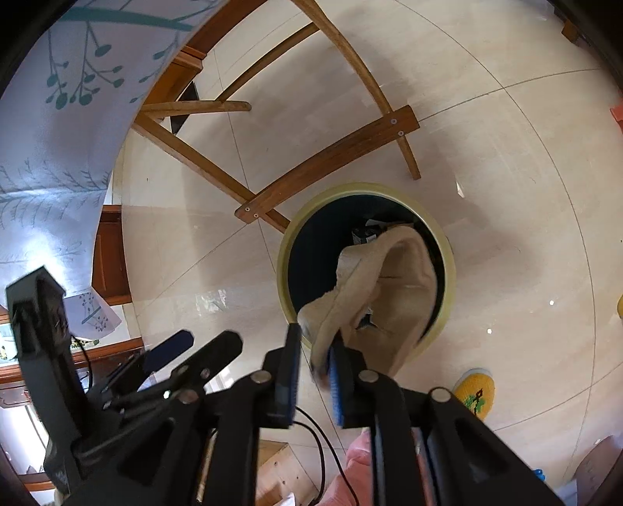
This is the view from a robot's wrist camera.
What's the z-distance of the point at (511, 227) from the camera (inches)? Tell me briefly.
Relative to the camera, the point at (511, 227) sits at a depth of 13.9 inches.

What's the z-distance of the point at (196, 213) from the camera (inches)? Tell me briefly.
Relative to the camera, the point at (196, 213) sits at a depth of 34.4 inches.

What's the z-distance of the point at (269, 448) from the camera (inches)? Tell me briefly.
Relative to the camera, the point at (269, 448) sits at a depth of 27.9 inches.

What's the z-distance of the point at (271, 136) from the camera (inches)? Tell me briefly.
Relative to the camera, the point at (271, 136) sits at a depth of 25.5 inches.

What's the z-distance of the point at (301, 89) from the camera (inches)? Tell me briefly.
Relative to the camera, the point at (301, 89) sits at a depth of 22.9 inches.

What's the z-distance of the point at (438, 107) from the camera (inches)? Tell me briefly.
Relative to the camera, the point at (438, 107) sits at a depth of 15.7 inches.

